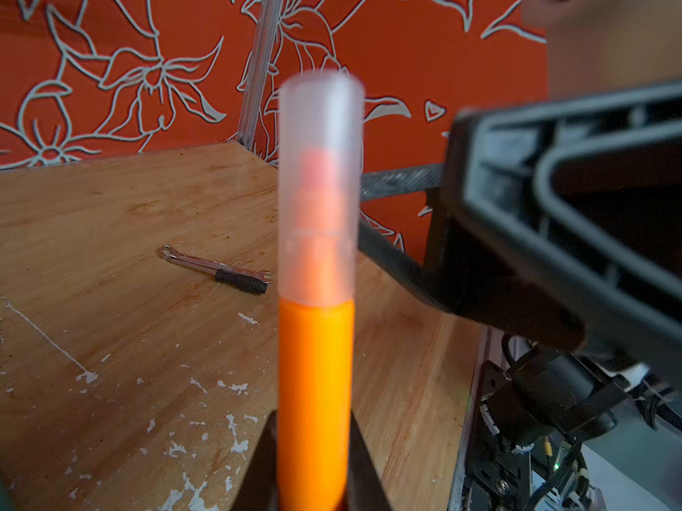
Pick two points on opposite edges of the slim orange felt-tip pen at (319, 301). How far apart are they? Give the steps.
True size ≈ 1.4 cm
Edges: (279, 300), (353, 302)
Apparent size = √((353 - 279)² + (302 - 300)²) = 74 px
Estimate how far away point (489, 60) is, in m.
0.526
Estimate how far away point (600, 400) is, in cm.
29.5
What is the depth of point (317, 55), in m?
0.687
